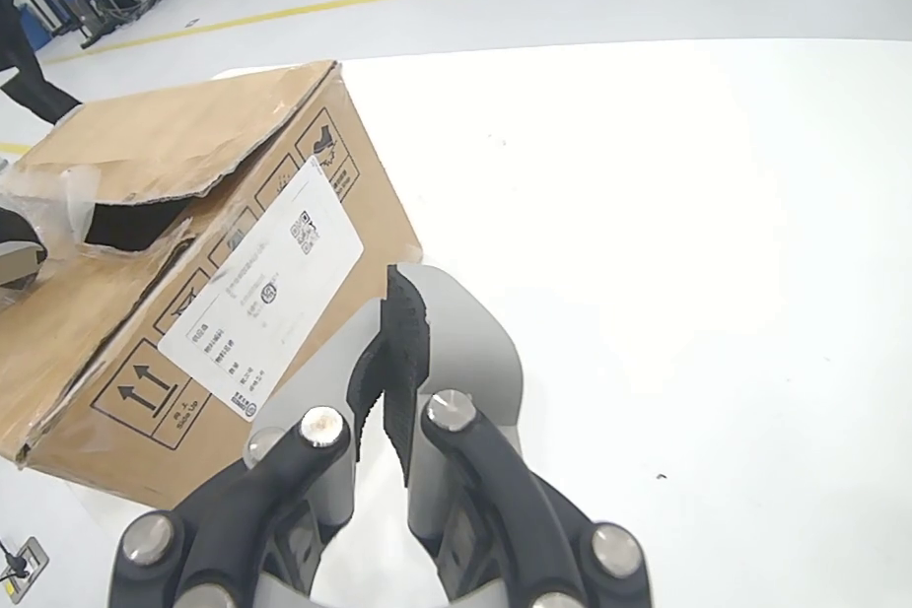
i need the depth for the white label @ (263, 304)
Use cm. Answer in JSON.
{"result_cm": 24.5}
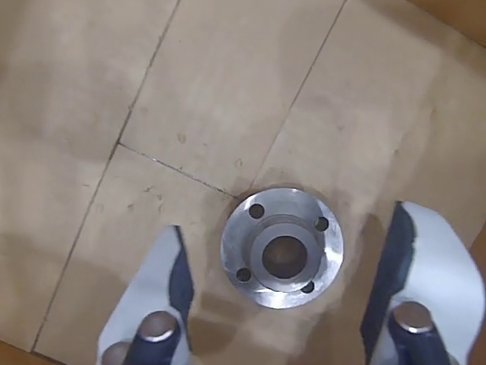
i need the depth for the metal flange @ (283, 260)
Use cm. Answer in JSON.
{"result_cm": 17.4}
